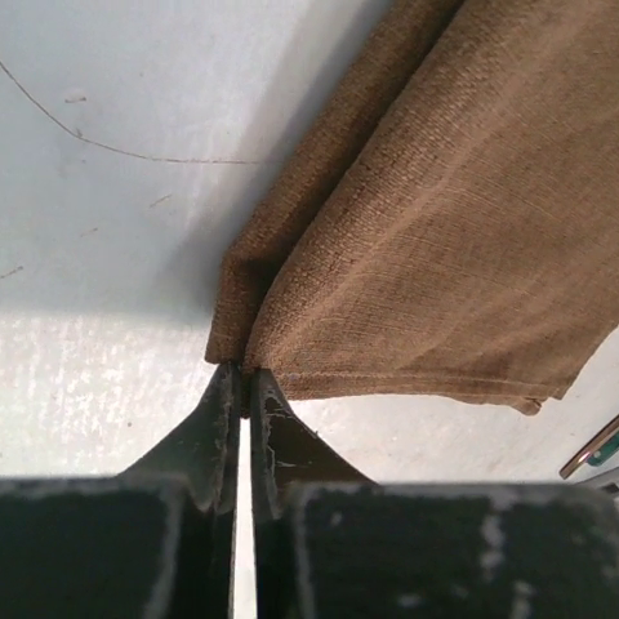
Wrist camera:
| side offset from the gripper to the fabric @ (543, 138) | right by 3.4 in |
| forward fingertip travel left to the fabric | 2.4 in |
